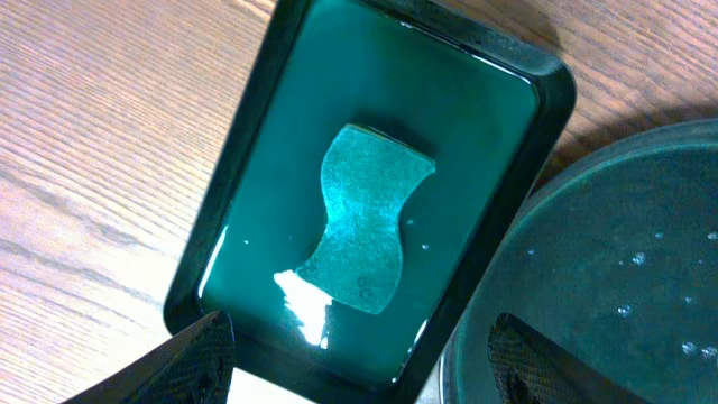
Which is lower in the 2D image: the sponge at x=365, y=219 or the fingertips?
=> The fingertips are lower in the 2D image.
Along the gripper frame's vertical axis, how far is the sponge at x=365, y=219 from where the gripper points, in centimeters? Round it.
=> Move 5 cm down.
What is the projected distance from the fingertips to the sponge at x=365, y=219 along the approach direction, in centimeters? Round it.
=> 15 cm or so.
